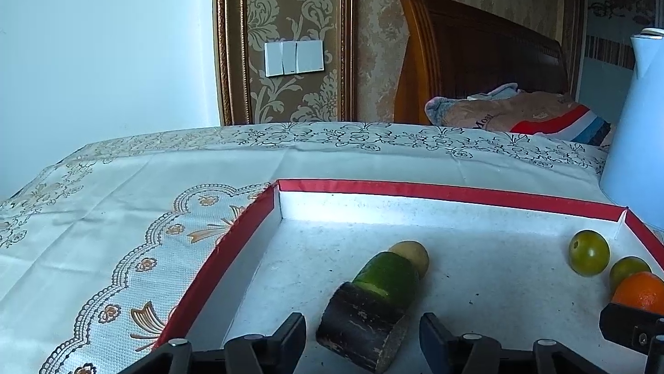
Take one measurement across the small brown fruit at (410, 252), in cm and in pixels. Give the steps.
Physical size: about 2.3 cm
Edge pixels: (399, 242), (428, 268)
Size in pixels = sqrt((428 - 399)^2 + (268 - 242)^2) = 39 px
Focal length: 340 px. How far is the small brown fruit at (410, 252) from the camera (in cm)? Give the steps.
Distance = focal length * physical size / size in pixels = 340 * 2.3 / 39 = 20.1 cm
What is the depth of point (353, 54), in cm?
92.0
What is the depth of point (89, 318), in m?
0.171
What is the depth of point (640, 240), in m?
0.224
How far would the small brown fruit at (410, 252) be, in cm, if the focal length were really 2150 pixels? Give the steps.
Distance = focal length * physical size / size in pixels = 2150 * 2.3 / 39 = 126.8 cm
